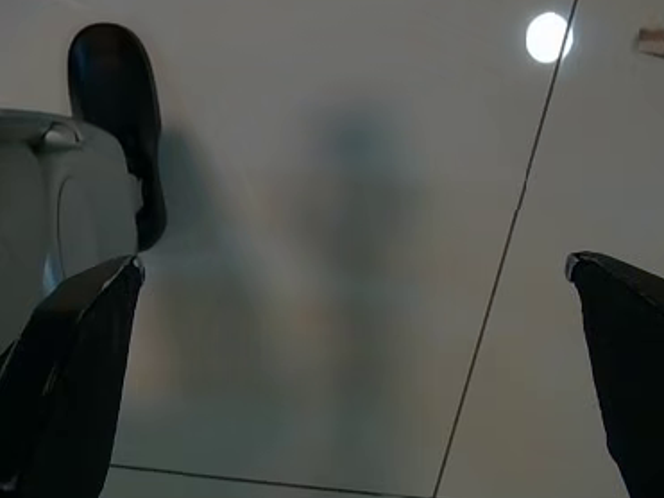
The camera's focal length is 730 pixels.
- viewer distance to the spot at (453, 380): 722 millimeters
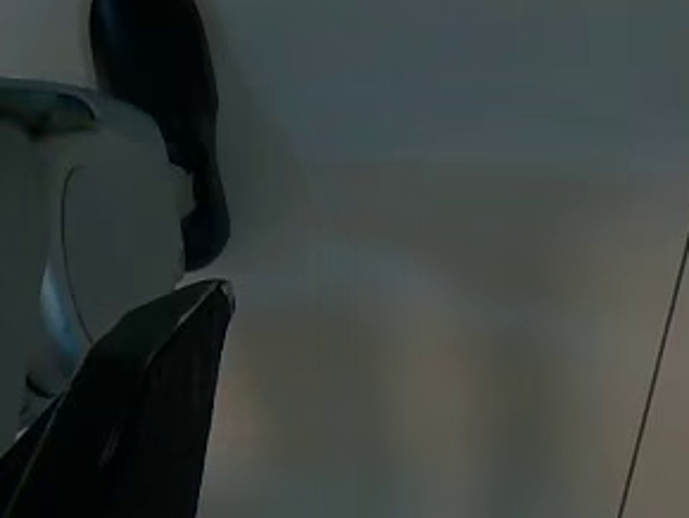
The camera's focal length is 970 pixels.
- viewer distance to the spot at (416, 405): 675 millimeters
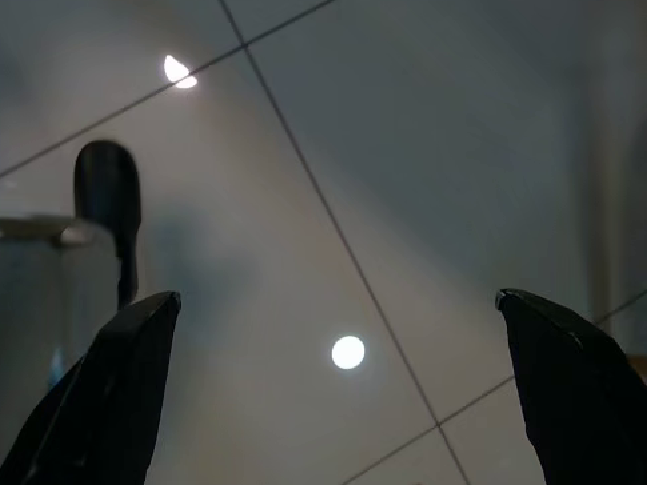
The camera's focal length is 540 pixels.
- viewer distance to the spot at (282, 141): 636 millimeters
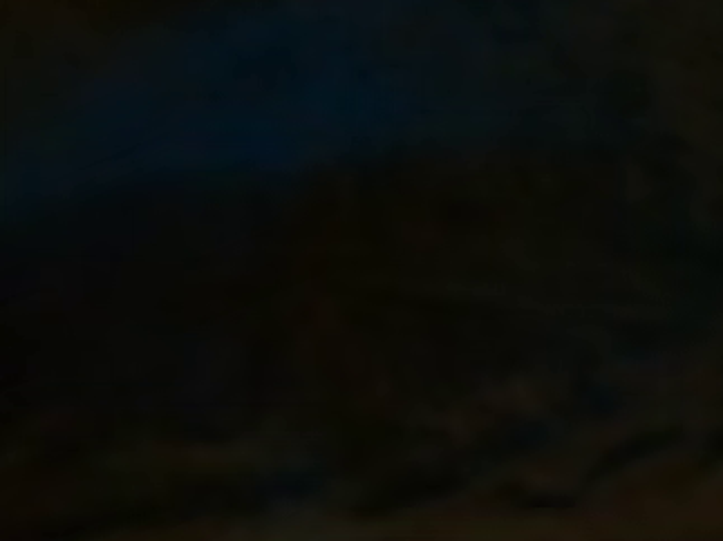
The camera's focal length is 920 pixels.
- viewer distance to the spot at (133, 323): 61 millimeters
